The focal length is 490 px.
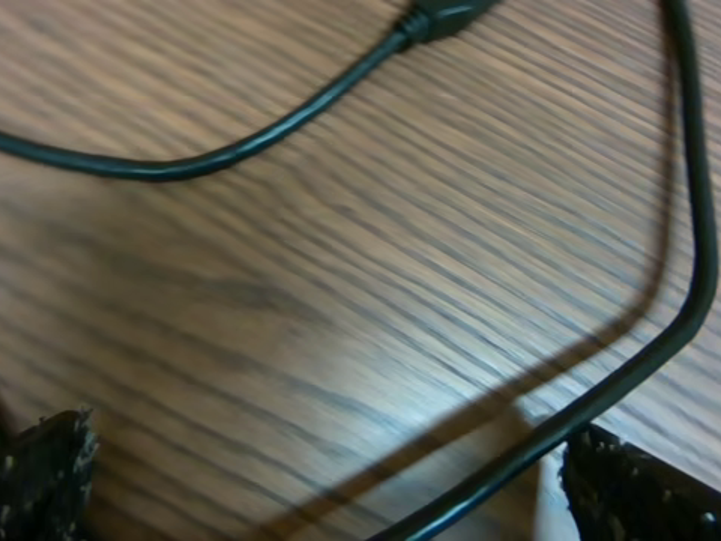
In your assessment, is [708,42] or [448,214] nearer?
[448,214]

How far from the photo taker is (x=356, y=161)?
0.12 m

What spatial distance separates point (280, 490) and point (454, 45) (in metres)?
0.12

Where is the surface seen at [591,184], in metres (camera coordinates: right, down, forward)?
(0.060, -0.023, 0.131)

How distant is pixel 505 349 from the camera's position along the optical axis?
4.60 inches

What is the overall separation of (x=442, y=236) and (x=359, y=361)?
0.121 feet

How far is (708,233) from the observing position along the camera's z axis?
0.415ft

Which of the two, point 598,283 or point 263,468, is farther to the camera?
point 598,283

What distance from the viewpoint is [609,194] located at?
13.1 cm

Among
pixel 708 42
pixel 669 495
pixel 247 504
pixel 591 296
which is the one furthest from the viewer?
pixel 708 42

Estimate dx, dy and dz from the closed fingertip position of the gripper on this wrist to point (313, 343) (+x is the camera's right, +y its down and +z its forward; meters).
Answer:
(-0.005, -0.017, 0.017)

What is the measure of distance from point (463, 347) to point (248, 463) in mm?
55

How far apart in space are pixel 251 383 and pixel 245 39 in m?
0.09

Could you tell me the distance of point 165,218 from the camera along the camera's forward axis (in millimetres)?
114

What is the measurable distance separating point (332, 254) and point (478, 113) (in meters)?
0.06

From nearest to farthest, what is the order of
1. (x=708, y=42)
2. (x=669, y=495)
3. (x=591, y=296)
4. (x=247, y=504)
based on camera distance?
(x=669, y=495) → (x=247, y=504) → (x=591, y=296) → (x=708, y=42)

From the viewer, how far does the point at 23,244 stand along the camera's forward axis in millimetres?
108

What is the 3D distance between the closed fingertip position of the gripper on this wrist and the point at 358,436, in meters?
0.01

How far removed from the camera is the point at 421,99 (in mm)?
130

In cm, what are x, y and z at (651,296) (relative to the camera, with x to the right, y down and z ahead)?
(7.2, 0.7, 12.5)

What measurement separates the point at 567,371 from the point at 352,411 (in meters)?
0.05

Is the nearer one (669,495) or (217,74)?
(669,495)

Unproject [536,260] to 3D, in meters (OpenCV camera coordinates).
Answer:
(0.044, -0.002, 0.124)

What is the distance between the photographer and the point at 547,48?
0.14 m

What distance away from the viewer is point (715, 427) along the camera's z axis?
119 millimetres

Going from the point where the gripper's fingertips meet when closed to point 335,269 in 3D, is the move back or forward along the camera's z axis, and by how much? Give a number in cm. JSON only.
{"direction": "forward", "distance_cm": 2.1}

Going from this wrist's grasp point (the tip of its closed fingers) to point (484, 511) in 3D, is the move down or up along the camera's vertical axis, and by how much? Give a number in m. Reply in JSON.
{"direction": "down", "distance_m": 0.019}
